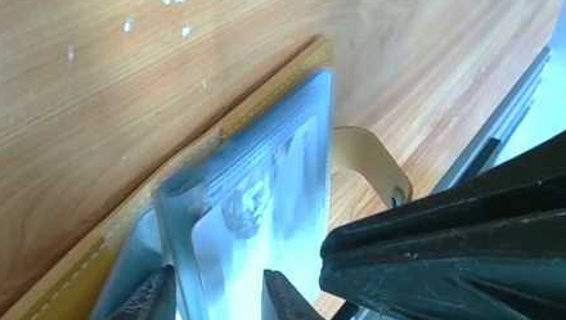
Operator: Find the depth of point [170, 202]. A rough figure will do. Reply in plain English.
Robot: 13cm.
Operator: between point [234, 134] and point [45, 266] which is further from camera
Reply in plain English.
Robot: My answer is point [234, 134].
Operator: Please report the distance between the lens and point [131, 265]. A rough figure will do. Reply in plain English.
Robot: 13cm from the camera.
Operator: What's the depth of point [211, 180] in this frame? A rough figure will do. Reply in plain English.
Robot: 13cm or so.
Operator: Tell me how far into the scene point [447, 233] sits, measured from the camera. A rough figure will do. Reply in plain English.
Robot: Maybe 16cm.
